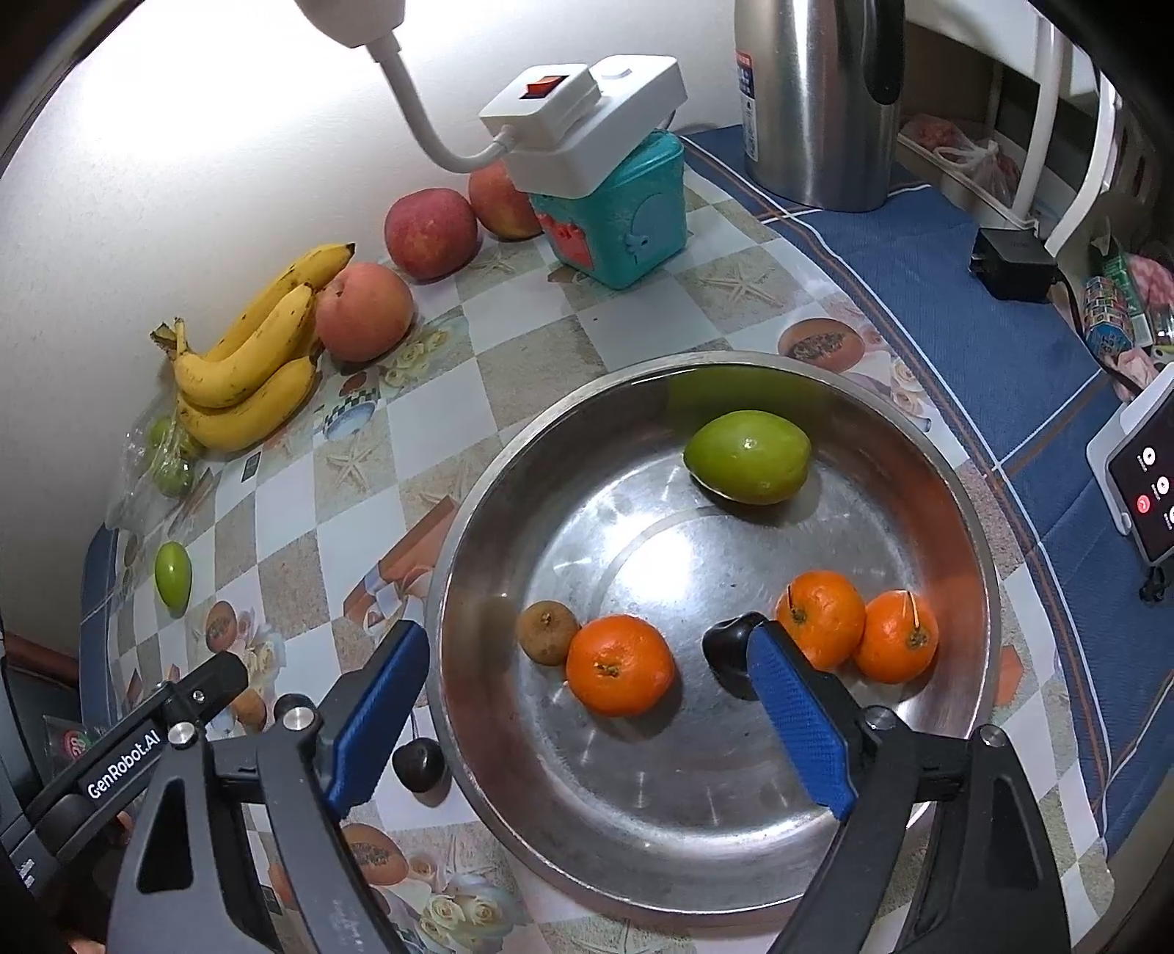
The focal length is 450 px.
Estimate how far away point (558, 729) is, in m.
0.18
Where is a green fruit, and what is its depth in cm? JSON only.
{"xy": [748, 455], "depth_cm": 16.8}
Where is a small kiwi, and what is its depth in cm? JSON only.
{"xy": [548, 627], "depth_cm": 17.3}
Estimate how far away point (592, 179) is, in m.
0.17
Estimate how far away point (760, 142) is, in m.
0.24
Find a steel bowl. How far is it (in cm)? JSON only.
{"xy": [679, 813], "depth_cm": 15.2}
